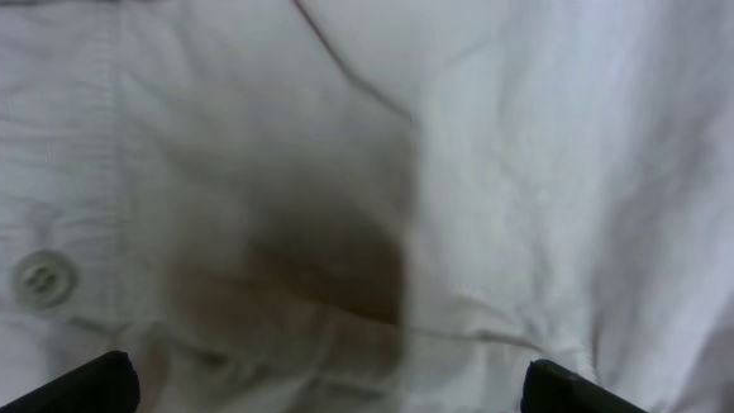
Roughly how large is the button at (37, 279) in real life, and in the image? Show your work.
True size: about 2.2 cm
Edges: (12, 279), (76, 279)
Size in pixels = 76 - 12 = 64 px
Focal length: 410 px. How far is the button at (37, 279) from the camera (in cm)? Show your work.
Depth = focal length * true size / size in pixels = 410 * 2.2 / 64 = 14.1 cm
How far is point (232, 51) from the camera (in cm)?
12.7
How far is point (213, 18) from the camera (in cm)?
12.6
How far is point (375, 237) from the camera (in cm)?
13.6
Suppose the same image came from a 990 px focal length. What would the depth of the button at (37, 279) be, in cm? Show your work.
Depth = focal length * true size / size in pixels = 990 * 2.2 / 64 = 34.0 cm
